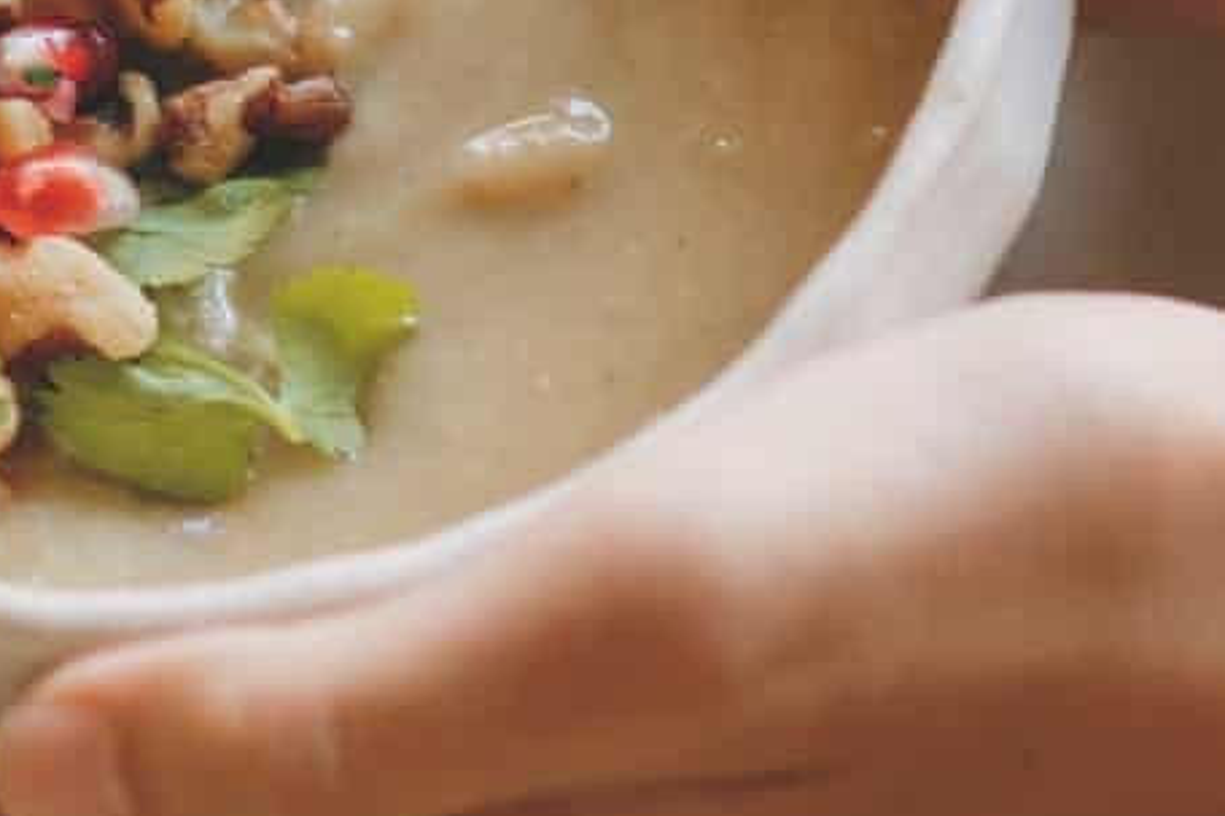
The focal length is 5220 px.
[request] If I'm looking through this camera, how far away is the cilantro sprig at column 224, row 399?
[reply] 17.6 in
